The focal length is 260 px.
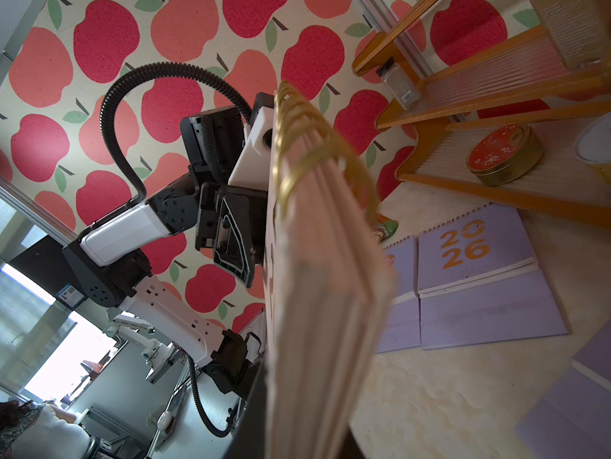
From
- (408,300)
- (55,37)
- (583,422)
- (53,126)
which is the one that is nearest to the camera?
(583,422)

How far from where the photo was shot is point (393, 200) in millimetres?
705

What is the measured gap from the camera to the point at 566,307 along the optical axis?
285mm

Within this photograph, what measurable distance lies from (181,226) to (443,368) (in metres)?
0.375

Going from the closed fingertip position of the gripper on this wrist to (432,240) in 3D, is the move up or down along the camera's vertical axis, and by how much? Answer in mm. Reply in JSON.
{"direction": "up", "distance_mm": 30}

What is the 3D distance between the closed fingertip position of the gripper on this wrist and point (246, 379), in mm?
517

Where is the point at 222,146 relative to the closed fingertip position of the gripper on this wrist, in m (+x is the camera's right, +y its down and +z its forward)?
(-0.080, -0.128, 0.160)

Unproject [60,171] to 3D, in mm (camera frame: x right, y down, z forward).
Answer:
(-714, -156, 698)

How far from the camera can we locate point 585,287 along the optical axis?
0.935 ft

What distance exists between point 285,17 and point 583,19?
60.8cm

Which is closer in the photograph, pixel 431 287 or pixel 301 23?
pixel 431 287

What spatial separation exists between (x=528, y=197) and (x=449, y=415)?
0.291 meters

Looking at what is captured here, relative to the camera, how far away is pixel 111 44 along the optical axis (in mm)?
613

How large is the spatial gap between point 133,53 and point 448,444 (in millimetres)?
930

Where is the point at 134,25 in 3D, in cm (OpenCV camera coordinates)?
(-43.0, -47.8, 60.5)

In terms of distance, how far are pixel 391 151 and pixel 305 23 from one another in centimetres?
39.9

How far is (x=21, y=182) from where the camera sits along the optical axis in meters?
0.699

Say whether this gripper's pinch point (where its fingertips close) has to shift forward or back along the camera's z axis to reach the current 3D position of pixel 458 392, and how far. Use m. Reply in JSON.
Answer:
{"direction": "forward", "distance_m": 0.208}

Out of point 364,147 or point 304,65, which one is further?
point 364,147

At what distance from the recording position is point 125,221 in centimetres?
35.5

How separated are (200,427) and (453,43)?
1.076 m

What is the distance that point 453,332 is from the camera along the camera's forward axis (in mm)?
352

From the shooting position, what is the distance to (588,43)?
0.793 feet

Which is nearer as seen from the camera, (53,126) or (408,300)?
(408,300)

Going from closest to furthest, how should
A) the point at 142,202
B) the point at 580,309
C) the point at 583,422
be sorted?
the point at 583,422, the point at 580,309, the point at 142,202

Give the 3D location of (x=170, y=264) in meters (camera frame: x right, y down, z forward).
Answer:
(-0.446, 0.108, 0.823)

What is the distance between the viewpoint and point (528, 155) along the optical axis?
426 millimetres
